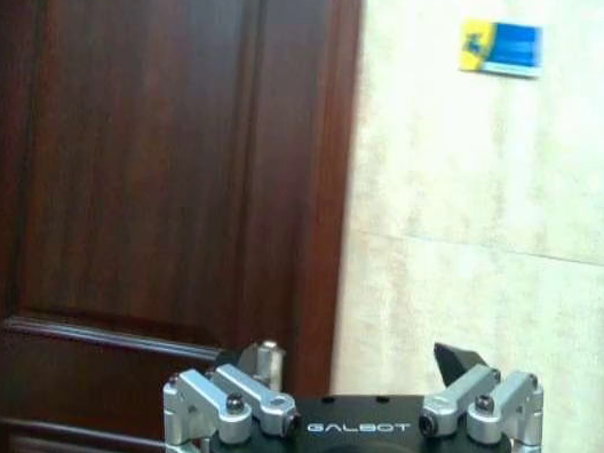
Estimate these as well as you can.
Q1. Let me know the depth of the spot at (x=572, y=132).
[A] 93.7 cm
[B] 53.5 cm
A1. B

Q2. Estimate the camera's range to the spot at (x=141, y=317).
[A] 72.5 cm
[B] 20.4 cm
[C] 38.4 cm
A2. A

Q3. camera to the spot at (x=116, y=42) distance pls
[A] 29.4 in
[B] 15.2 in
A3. A

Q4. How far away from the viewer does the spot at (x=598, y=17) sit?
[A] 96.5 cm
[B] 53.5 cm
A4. B

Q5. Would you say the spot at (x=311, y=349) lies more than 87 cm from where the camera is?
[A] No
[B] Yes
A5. A

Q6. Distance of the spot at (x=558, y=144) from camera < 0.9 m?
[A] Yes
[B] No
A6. A

